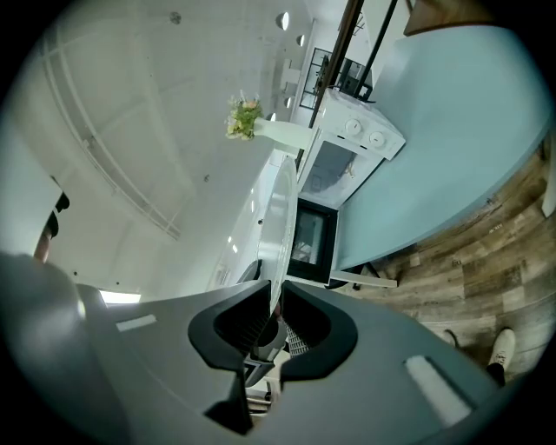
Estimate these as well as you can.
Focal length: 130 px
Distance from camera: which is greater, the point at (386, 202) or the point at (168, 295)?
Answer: The point at (168, 295).
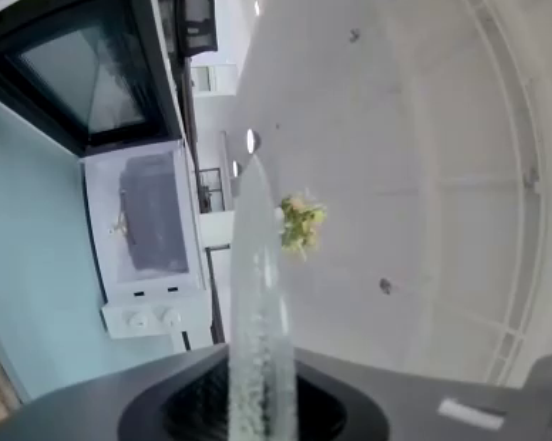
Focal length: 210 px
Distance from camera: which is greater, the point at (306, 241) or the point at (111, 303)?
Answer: The point at (306, 241).
